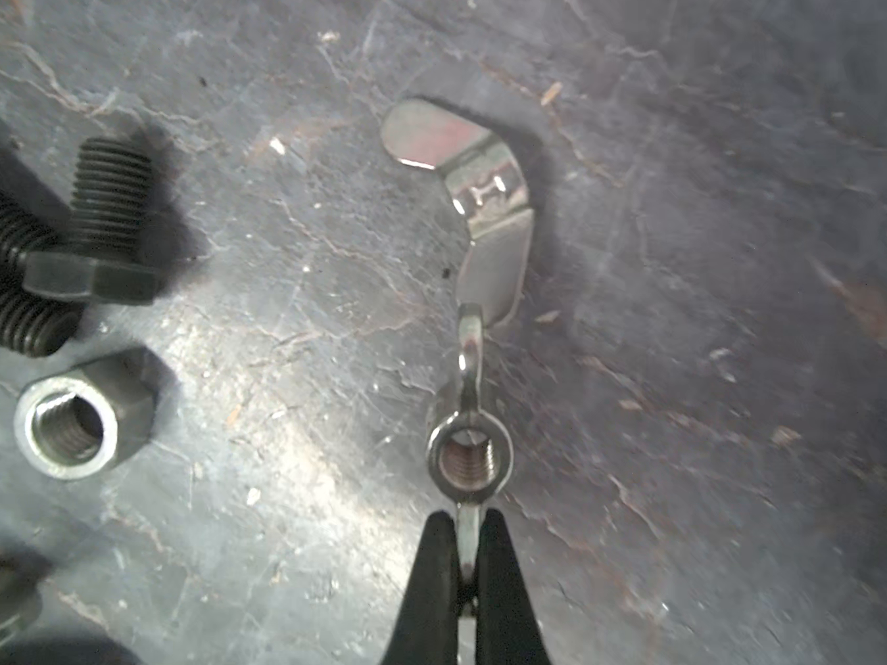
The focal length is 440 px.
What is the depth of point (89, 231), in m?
0.094
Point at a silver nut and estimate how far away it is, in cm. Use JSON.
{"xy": [64, 412], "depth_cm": 10.8}
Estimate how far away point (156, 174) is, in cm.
10.9
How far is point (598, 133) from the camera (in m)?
0.115
